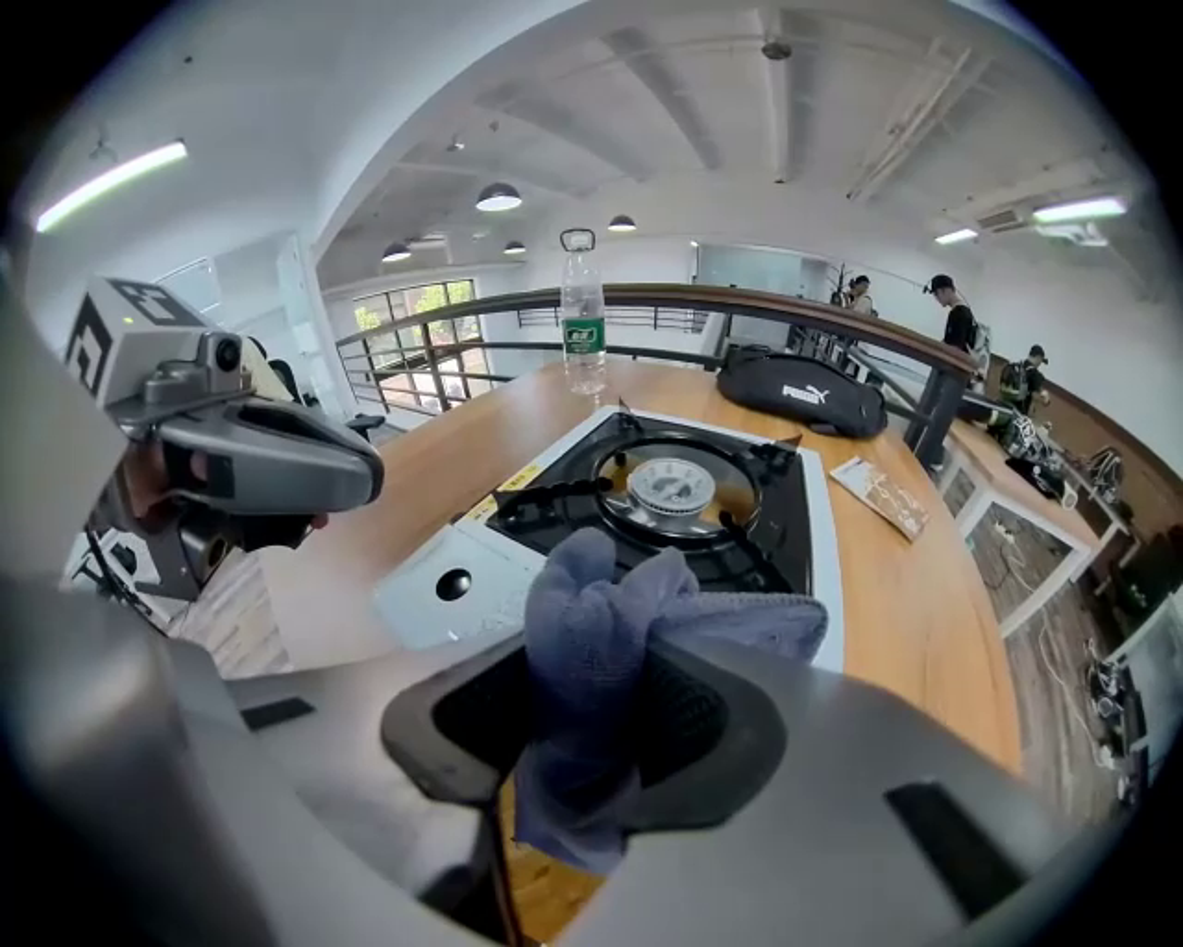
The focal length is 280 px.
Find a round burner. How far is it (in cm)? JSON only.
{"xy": [671, 489], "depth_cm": 22.3}
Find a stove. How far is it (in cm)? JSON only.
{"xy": [736, 502], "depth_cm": 19.4}
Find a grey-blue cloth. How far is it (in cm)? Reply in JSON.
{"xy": [588, 629], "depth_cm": 7.4}
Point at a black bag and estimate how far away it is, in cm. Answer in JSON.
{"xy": [810, 393], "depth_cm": 44.2}
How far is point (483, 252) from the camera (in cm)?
454.6
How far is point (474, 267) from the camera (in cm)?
465.9
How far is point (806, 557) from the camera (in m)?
0.149
